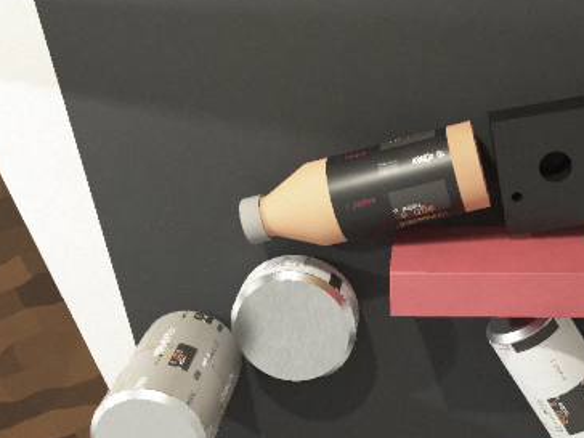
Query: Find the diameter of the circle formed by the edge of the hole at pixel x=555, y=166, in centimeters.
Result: 2 cm
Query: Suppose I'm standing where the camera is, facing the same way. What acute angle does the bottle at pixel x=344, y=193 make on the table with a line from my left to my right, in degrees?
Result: 18°
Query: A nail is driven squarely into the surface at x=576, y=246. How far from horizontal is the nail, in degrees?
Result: 0°
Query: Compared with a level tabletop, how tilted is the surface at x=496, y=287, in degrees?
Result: 0°
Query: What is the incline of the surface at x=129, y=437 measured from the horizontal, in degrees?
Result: 0°
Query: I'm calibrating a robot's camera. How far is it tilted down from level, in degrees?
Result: 67°
